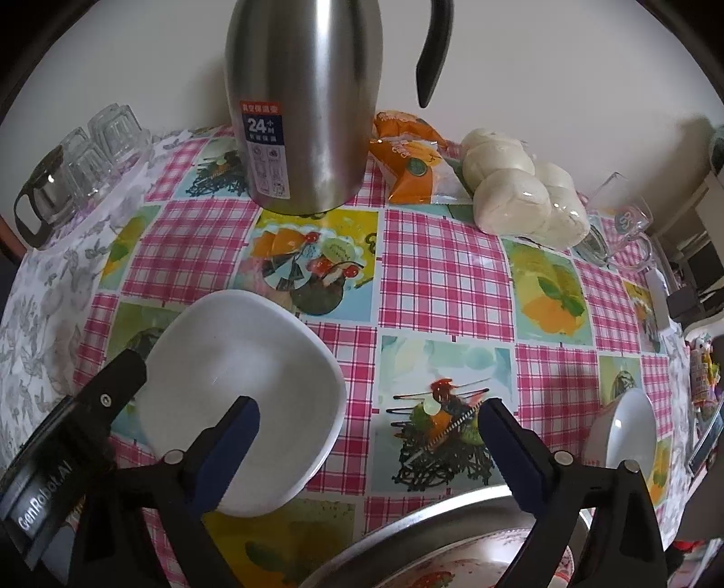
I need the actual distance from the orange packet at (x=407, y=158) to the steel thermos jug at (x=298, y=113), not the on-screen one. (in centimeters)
12.0
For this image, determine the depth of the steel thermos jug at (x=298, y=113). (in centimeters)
15.0
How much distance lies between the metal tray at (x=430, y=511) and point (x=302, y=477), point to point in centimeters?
6.5
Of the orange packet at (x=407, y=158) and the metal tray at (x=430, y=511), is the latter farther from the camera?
no
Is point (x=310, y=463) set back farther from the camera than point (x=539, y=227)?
no
